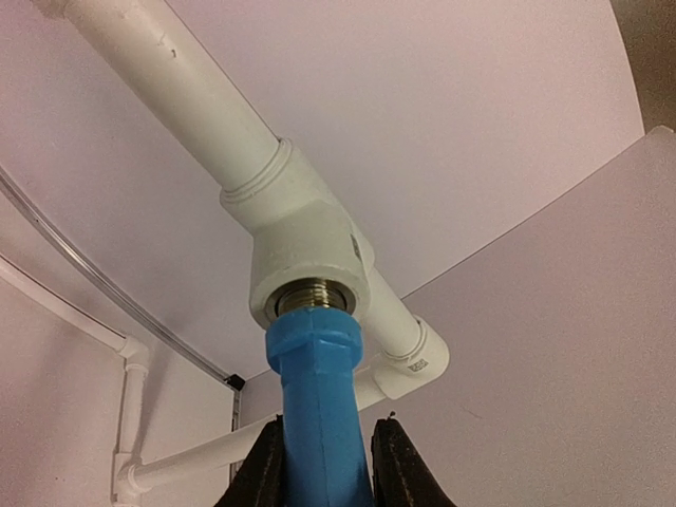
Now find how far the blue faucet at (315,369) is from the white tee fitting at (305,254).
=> About 3.5 centimeters, straight-line.
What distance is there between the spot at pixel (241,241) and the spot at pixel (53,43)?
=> 38.7 centimeters or so.
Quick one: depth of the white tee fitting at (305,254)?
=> It's 10.8 centimeters away.
